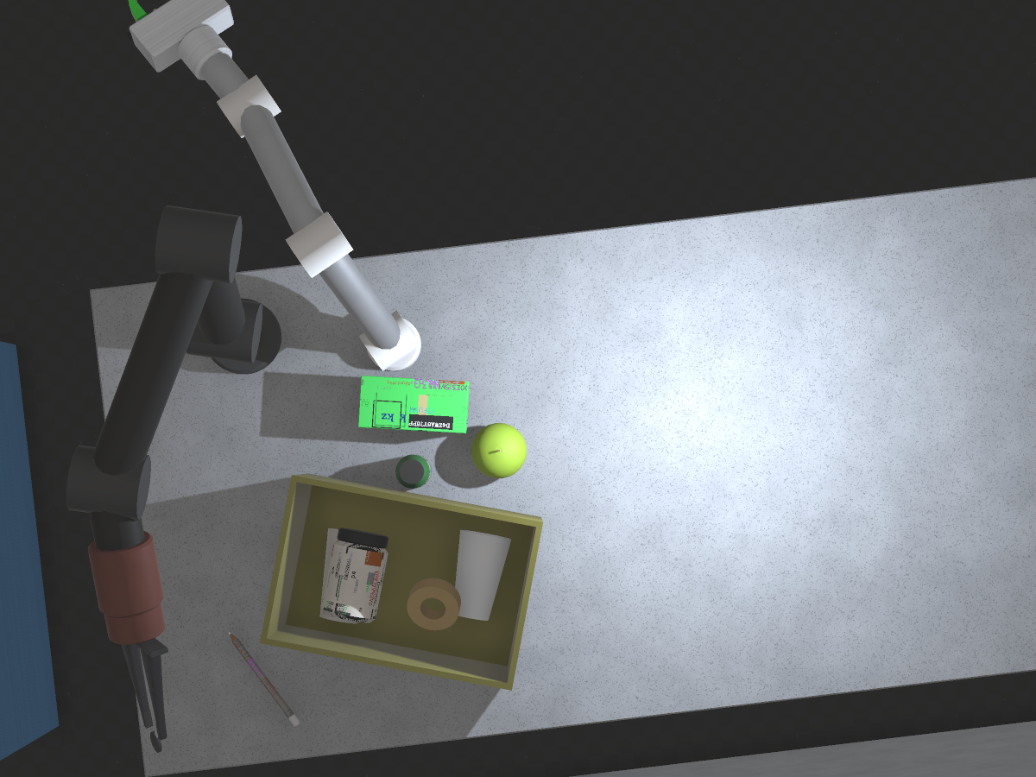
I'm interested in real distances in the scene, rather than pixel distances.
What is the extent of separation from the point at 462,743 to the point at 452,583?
98.4cm

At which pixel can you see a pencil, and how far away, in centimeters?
[264,680], 286.3 centimeters

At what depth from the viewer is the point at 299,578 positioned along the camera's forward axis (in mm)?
2873

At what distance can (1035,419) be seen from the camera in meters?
2.882

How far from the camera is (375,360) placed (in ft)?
9.036

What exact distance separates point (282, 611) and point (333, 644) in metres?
0.100

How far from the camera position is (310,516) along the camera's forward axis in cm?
287.5

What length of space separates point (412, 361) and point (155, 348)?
19.87 inches

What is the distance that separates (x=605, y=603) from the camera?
2875mm

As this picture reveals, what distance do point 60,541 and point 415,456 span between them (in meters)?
1.190

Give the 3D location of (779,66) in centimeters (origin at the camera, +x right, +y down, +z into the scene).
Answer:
(44.0, -54.4, 382.7)

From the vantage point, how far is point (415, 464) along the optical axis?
279.2cm

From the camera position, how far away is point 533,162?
3822 millimetres

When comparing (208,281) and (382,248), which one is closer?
(208,281)

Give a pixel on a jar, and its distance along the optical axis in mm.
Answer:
[355,576], 2740 mm

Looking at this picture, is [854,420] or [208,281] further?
[854,420]

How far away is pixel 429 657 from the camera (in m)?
2.793

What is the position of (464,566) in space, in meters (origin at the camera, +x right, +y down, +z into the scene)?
(-0.066, 0.221, 2.819)

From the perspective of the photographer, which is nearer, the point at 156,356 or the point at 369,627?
the point at 156,356
